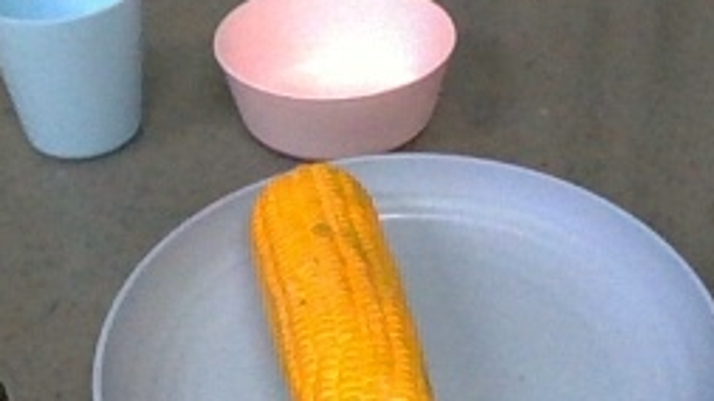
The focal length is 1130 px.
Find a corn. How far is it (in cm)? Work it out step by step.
Position in the image: (342, 326)
Edges: (279, 360), (409, 322)
Size in the image = sqrt((409 - 279)**2 + (360 - 322)**2) = 135 px
Physical size ~ 4.5 cm
Distance from the camera = focal length * physical size / size in the image = 1130 * 4.5 / 135 = 37.7 cm
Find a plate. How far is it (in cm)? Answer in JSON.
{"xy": [574, 340], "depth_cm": 42.7}
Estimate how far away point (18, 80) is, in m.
0.515
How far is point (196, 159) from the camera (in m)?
0.541
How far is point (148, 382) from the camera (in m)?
0.396
